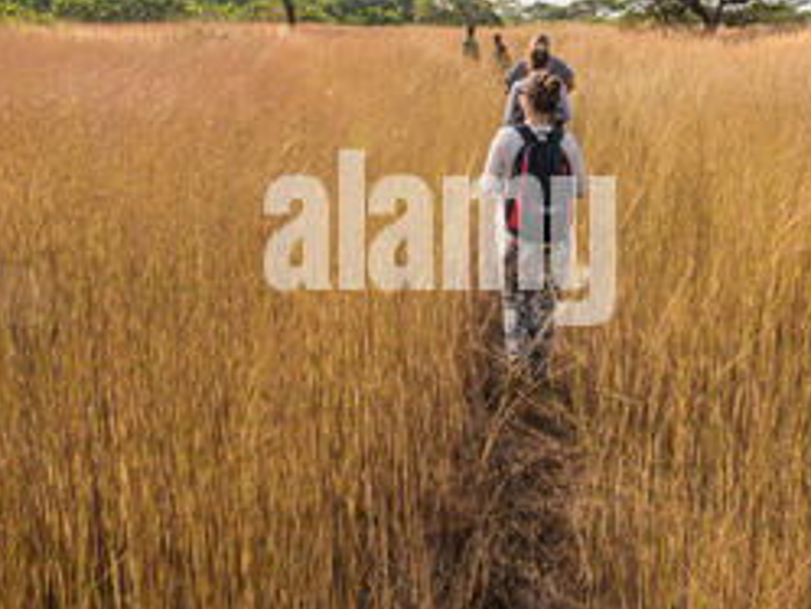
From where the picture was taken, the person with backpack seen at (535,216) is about 422 cm away.
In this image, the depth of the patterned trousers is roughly 441 cm.
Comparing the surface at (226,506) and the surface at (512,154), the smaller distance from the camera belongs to the surface at (226,506).
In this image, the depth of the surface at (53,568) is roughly 250 cm.
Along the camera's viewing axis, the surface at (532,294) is 439 cm out.
